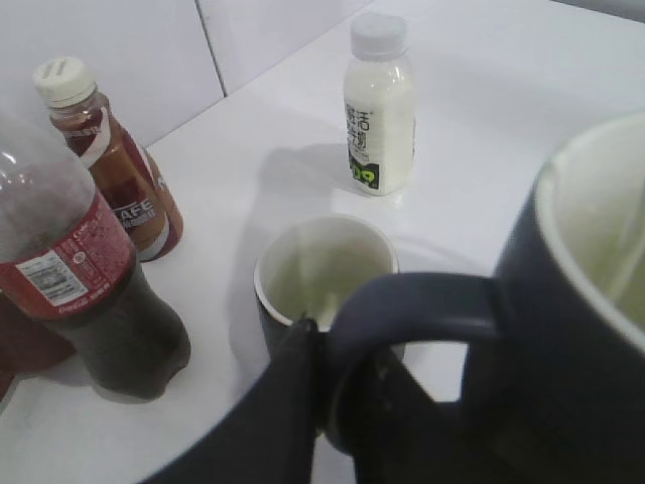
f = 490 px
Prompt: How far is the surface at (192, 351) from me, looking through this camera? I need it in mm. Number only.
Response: 347

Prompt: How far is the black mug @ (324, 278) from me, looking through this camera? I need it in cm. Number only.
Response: 33

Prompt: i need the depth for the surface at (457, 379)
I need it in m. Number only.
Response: 0.31

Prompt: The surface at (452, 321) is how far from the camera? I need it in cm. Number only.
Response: 8

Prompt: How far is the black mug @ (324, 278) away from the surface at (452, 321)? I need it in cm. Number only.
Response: 26

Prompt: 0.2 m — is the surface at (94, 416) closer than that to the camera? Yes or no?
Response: No

